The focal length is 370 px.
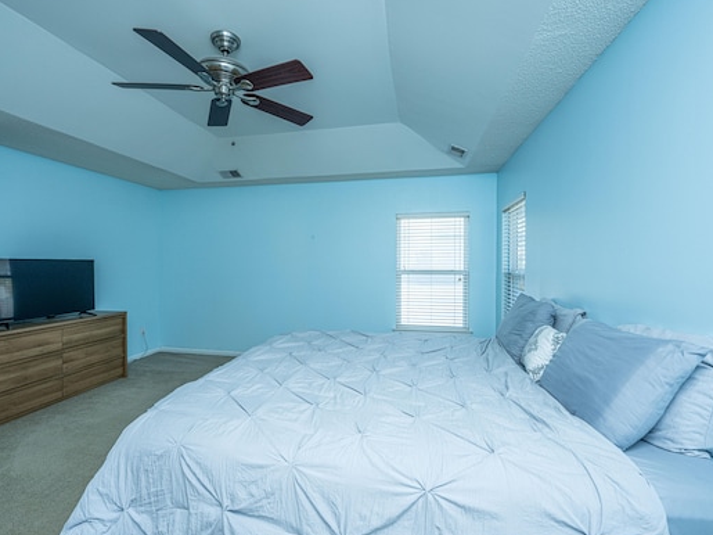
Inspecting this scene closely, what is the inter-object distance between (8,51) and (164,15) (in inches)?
40.0

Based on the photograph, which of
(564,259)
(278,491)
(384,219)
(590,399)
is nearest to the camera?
(278,491)

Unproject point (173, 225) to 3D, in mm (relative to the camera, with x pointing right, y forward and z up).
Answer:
(-2599, 4987, 597)

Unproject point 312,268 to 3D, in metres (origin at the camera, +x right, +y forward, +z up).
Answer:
(-0.59, 4.72, -0.01)

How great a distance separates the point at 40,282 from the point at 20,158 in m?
1.17

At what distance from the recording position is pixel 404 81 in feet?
9.10

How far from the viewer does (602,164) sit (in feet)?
6.45

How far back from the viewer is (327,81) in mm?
2890

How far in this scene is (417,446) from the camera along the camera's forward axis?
128cm

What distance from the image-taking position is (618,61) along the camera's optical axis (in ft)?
5.92

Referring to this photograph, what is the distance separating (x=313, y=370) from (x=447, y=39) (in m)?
1.98

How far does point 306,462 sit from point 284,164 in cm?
357

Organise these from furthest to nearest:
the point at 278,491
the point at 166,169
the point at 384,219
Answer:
1. the point at 384,219
2. the point at 166,169
3. the point at 278,491

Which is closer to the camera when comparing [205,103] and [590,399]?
[590,399]

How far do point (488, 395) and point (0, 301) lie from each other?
3.78 metres

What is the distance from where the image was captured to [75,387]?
11.0 feet

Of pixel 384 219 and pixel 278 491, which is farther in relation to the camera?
pixel 384 219

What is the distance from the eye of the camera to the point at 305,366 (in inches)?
85.9

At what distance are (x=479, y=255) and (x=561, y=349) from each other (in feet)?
9.05

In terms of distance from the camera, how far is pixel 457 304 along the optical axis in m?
4.55

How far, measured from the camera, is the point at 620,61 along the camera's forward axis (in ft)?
5.85

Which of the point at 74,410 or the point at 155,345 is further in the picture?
the point at 155,345

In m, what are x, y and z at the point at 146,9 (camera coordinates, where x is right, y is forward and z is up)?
(-1.22, 2.01, 1.49)
